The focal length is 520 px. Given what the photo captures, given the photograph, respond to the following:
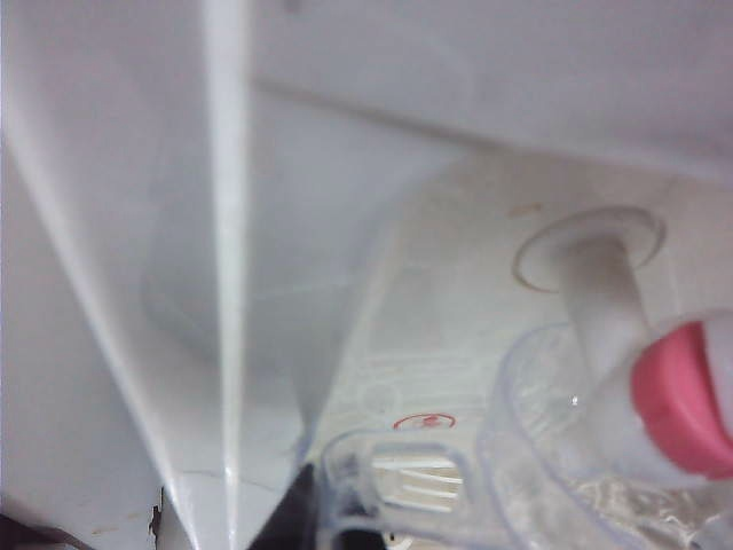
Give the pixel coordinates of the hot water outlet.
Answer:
[684,401]

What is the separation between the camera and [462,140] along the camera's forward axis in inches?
4.67

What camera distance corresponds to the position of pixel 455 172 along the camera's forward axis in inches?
4.82
